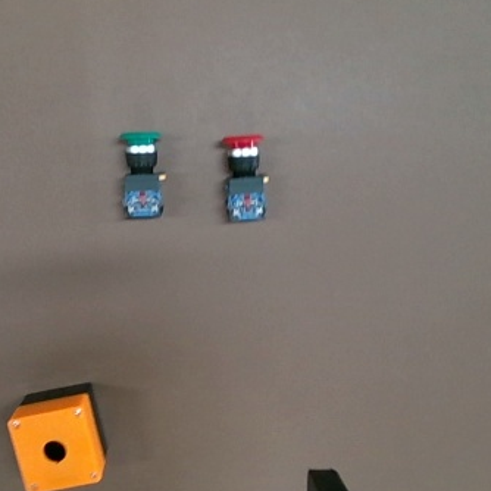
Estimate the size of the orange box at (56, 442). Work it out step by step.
Real size ≈ 9.4 cm
Endpoints: (47, 392), (66, 488)
Apparent size = √((66 − 47)² + (488 − 392)²) = 98 px
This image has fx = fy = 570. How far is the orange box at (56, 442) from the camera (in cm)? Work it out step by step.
Distance from the camera = focal length × real size / apparent size = 570 × 9.4 / 98 = 54.7 cm
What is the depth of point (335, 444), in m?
0.604
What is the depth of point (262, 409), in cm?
59.6
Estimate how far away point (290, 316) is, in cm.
57.7
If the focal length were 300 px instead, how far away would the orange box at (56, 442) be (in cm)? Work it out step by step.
Distance from the camera = focal length × real size / apparent size = 300 × 9.4 / 98 = 28.8 cm
